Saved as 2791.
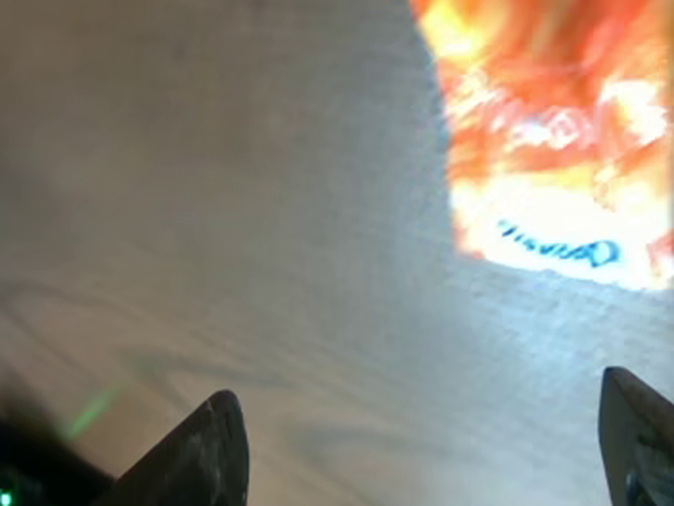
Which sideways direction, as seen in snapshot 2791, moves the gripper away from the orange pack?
left
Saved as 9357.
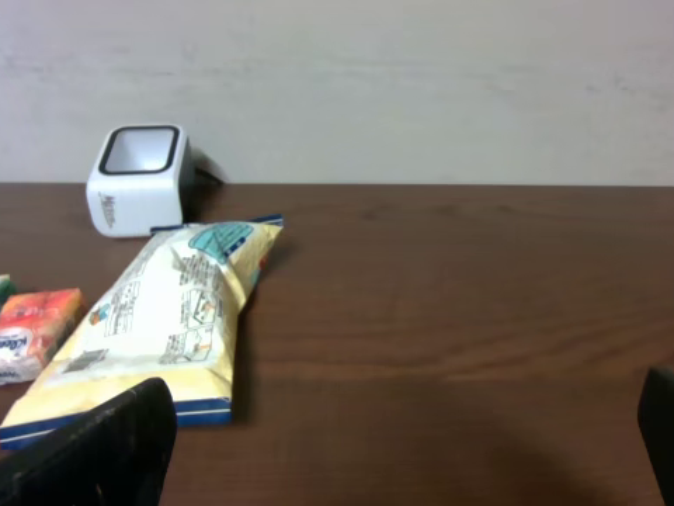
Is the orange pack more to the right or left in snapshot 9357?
left
